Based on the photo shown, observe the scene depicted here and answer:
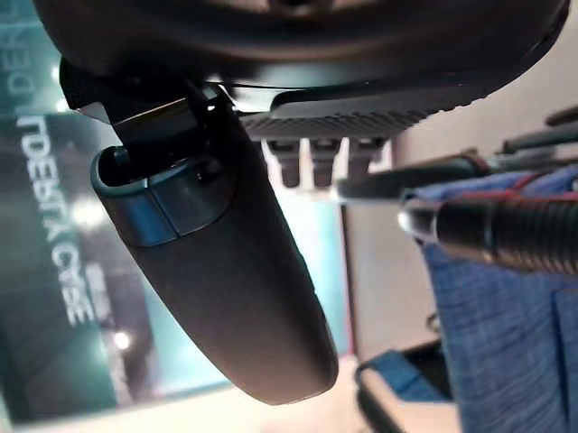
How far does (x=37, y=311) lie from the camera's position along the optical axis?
0.93 meters

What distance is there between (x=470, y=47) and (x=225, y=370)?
0.10 m

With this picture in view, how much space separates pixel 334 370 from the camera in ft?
0.30

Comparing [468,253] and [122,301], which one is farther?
[122,301]

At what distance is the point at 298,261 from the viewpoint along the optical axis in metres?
0.07

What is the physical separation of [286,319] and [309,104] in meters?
0.05

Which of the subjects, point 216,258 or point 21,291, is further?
point 21,291

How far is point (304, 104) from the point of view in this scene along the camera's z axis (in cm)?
6.1

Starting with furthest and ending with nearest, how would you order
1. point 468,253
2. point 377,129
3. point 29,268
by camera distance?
point 29,268 → point 377,129 → point 468,253

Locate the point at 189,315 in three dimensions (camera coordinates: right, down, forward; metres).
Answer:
(-0.025, 0.023, 0.070)

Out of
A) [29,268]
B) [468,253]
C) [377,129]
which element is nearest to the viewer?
[468,253]

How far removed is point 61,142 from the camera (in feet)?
2.72

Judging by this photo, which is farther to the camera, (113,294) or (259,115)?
(113,294)

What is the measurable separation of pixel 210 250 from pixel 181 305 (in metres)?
0.02

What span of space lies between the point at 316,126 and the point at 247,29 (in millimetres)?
35

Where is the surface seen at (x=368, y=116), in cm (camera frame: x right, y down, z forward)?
(2.0, -2.8, 6.9)

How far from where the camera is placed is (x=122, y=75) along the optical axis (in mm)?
51

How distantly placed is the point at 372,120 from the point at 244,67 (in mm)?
36

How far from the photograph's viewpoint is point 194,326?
0.07 metres

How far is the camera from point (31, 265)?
88.3 cm

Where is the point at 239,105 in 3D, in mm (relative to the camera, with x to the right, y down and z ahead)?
(-11, -27, 62)

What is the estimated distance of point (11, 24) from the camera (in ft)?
2.39

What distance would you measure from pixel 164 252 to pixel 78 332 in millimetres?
1265
